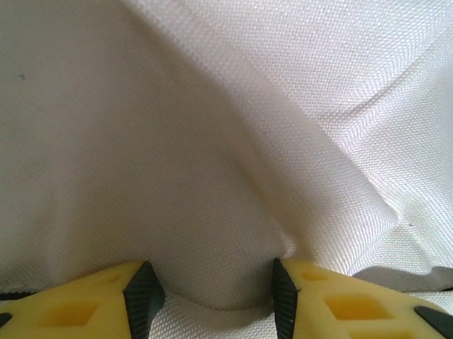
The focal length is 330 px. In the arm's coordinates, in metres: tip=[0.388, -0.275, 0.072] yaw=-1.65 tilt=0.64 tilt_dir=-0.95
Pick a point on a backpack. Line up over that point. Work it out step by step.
Backpack: pixel (184, 122)
Going straight down, the gripper lands at: (210, 275)
Offset right in the image ≈ -0.006 m
Offset up in the image ≈ 0.044 m
Image right, in the arm's axes = (cos(yaw), sin(yaw)) = (cos(-1.65), sin(-1.65)) = (-0.079, -0.997)
Image up, in the arm's axes = (-sin(yaw), cos(yaw)) = (0.997, -0.079)
Move = offset right · image right + offset up · image up = -0.006 · (-0.079, -0.997) + 0.044 · (0.997, -0.079) = (0.044, 0.003) m
Goal = tip + move = (0.388, -0.275) + (0.044, 0.003) = (0.432, -0.272) m
Length of the move = √(0.044² + 0.003²) = 0.044 m
Lined up already (within 0.02 m)? 0.044 ≥ 0.02, so no
